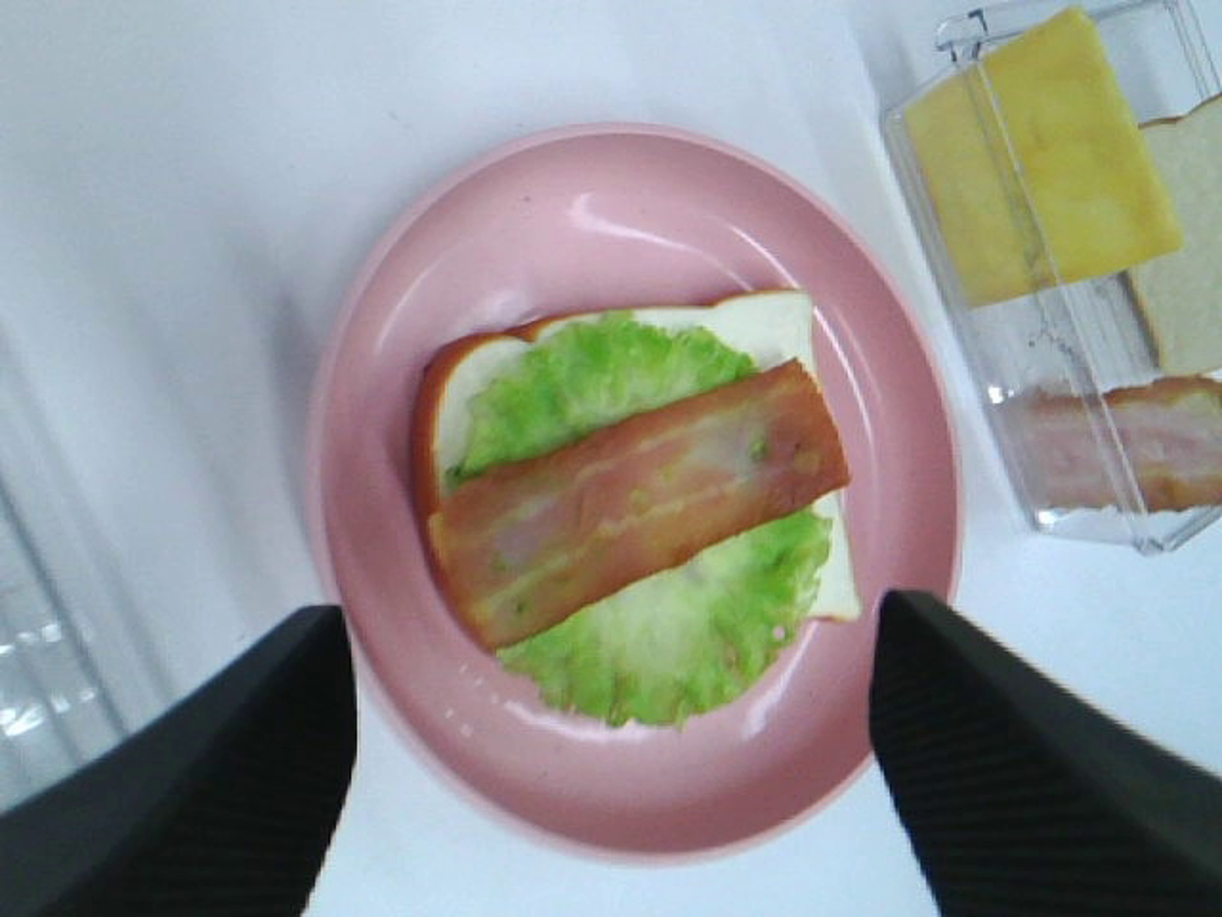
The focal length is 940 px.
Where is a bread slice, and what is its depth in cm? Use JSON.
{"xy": [1177, 287], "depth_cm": 39.3}
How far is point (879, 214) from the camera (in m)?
0.356
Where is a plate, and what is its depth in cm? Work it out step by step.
Position in the image: (600, 214)
Endpoints: (479, 799), (778, 173)
Apparent size = √((778 - 479)² + (799 - 173)²) = 694 px
Real size ≈ 19.9 cm
Depth = focal length × real size / apparent size = 940 × 19.9 / 694 = 27.0 cm
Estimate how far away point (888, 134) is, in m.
0.358
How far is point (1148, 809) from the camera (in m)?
0.071
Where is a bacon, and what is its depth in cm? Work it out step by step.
Position in the image: (548, 533)
Endpoints: (603, 431), (666, 566)
Apparent size = √((666 - 603)² + (566 - 431)²) = 149 px
Real size ≈ 4.2 cm
Depth = focal length × real size / apparent size = 940 × 4.2 / 149 = 26.5 cm
